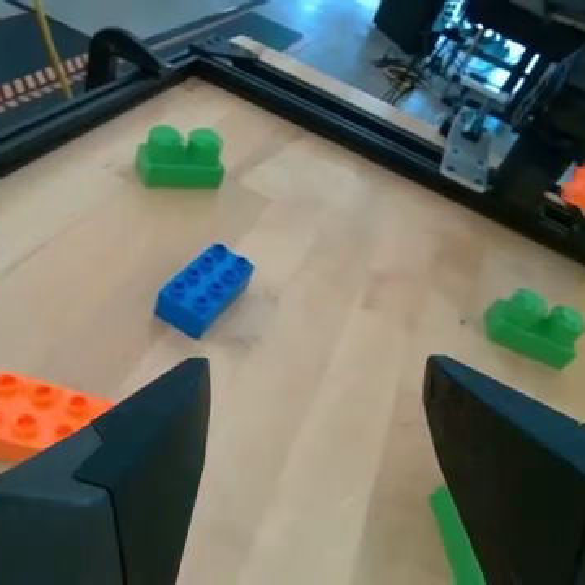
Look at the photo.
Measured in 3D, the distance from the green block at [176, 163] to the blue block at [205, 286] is 5.2 in.
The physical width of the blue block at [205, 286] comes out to 1.4 in.
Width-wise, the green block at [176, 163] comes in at 1.5 in.
